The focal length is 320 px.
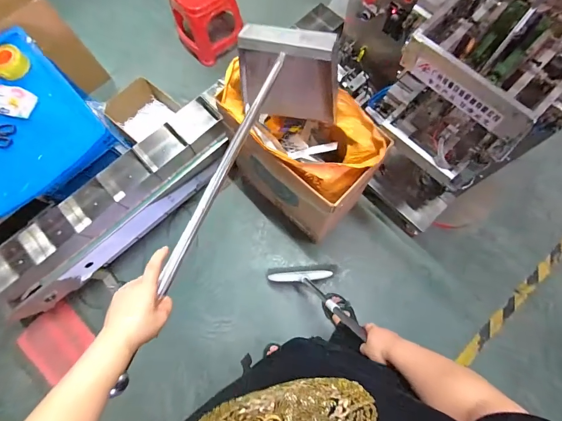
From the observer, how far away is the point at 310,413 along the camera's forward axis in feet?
0.909

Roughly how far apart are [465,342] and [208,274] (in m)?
1.082

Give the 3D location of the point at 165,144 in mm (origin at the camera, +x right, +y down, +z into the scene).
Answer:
(-435, -249, 1205)

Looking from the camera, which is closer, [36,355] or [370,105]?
[370,105]

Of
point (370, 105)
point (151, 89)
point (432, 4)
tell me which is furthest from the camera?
point (151, 89)

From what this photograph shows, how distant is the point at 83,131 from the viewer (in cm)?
110.1

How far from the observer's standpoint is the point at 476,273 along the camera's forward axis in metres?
1.313

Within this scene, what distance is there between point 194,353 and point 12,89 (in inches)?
45.91

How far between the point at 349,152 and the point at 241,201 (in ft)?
2.239

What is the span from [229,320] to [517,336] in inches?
47.86

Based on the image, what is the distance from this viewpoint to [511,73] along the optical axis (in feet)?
2.106

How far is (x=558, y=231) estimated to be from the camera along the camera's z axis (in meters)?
1.431

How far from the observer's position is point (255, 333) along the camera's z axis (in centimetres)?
128.9

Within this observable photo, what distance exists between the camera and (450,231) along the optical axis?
132.8 centimetres

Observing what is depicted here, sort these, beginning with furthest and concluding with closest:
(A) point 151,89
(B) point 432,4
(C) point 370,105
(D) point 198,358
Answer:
(A) point 151,89 → (D) point 198,358 → (C) point 370,105 → (B) point 432,4

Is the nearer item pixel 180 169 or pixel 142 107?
pixel 180 169

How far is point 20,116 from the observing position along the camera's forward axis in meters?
1.123

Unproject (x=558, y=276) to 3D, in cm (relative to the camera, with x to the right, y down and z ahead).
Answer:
(115.7, 27.5, 133.2)

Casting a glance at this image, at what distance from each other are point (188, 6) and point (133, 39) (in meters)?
0.393

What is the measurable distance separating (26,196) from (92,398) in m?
0.938

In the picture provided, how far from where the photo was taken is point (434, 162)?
83.5 centimetres

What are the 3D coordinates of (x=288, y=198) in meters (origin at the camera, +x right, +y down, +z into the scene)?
(0.025, -0.043, 1.143)
